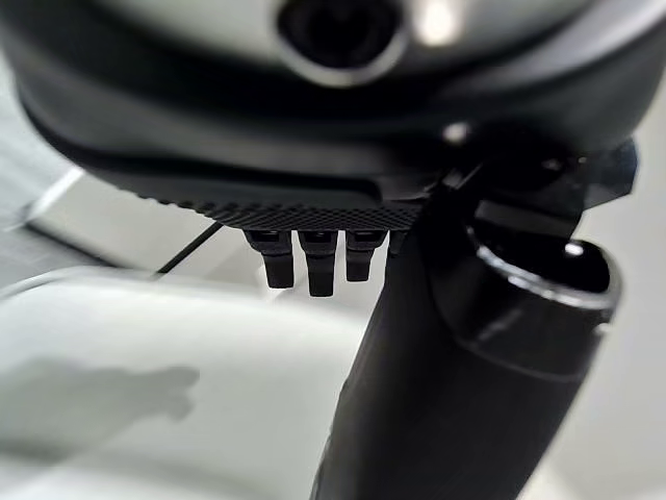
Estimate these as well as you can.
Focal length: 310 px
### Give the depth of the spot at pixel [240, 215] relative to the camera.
approx. 0.080 meters

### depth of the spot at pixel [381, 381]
approx. 0.075 meters

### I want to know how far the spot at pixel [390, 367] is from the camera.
approx. 0.073 meters

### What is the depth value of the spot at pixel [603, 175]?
approx. 0.060 meters

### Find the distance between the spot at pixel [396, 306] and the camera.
approx. 0.072 meters

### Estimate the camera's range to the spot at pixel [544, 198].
approx. 0.060 meters

